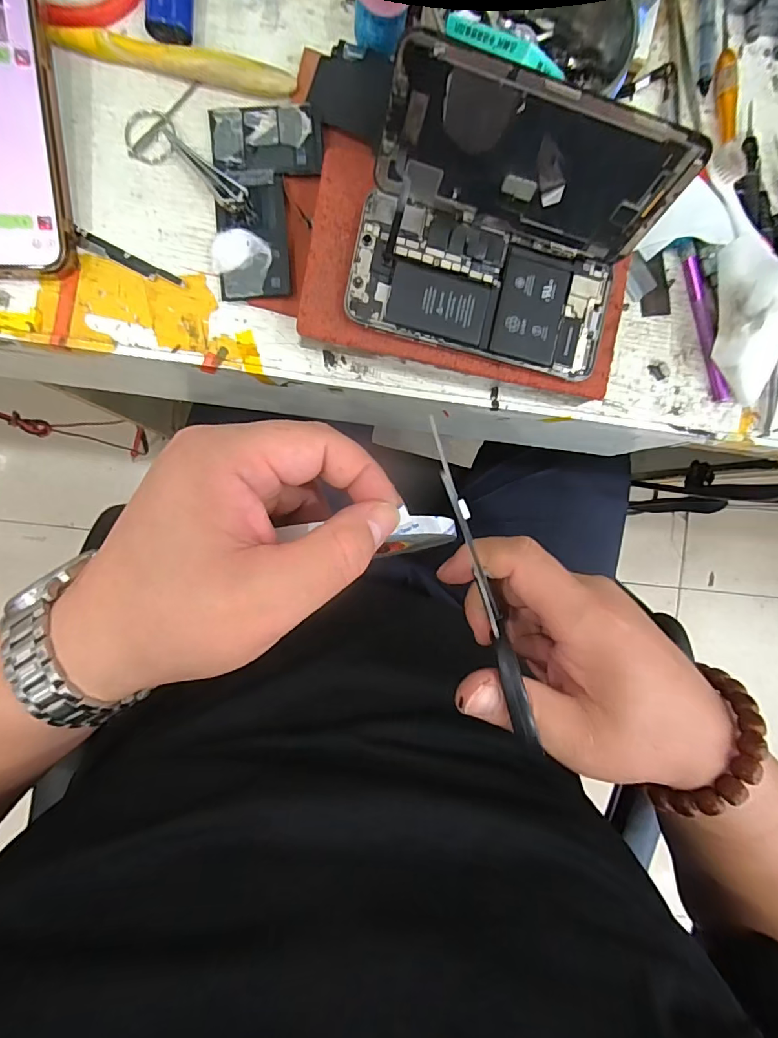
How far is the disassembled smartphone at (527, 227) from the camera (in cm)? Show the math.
Edges: (395, 61), (697, 175)
True size across the line of sight ≈ 15.3 cm
Size in the image = √((697 - 395)² + (175 - 61)²) = 323 px
Focal length ≈ 470 px
Distance = focal length · true size / size in the image = 470 · 15.3 / 323 = 22.3 cm
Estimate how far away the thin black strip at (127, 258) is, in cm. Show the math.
Edges: (74, 233), (182, 286)
True size across the line of sight ≈ 6.6 cm
Size in the image = √((182 - 74)² + (286 - 233)²) = 120 px
Distance = focal length · true size / size in the image = 470 · 6.6 / 120 = 25.9 cm
